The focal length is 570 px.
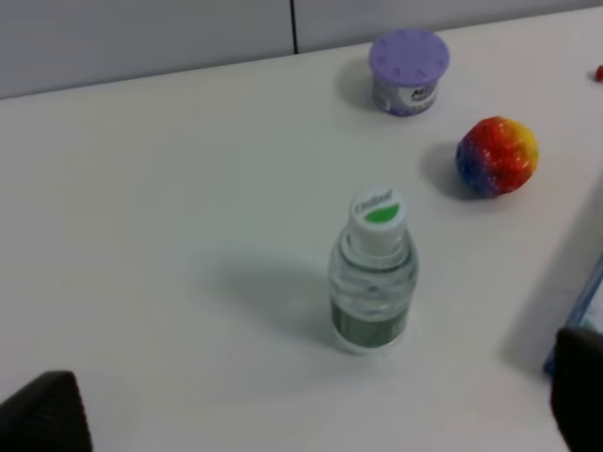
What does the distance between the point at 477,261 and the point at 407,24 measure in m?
0.306

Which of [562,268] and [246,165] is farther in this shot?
[246,165]

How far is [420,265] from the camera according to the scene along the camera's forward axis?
495 mm

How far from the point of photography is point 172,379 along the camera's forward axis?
45.1cm

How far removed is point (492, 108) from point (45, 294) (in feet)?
1.523

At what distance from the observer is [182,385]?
0.448 m

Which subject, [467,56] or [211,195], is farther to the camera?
[467,56]

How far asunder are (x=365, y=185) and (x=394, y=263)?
22.4 centimetres

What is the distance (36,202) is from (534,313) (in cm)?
46.2

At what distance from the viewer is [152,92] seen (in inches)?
25.07

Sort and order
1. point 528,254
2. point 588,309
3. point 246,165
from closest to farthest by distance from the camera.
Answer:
point 588,309 < point 528,254 < point 246,165

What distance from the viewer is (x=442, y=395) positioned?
0.432m

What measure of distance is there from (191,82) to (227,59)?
0.161ft

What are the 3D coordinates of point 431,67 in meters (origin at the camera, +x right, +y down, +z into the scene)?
(0.125, -0.149, 0.553)

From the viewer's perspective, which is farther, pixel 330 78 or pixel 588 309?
pixel 330 78

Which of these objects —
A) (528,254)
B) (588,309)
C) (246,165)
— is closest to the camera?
(588,309)

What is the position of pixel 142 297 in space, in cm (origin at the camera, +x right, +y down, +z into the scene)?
(-13.5, 6.4, 49.3)

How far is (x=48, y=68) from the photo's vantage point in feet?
2.037

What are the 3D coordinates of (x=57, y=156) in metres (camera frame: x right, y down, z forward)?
(-0.249, -0.067, 0.591)

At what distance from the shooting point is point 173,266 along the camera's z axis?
1.668 ft

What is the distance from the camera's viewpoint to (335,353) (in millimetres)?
455

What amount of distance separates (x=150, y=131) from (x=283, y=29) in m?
0.182

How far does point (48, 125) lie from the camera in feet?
2.023
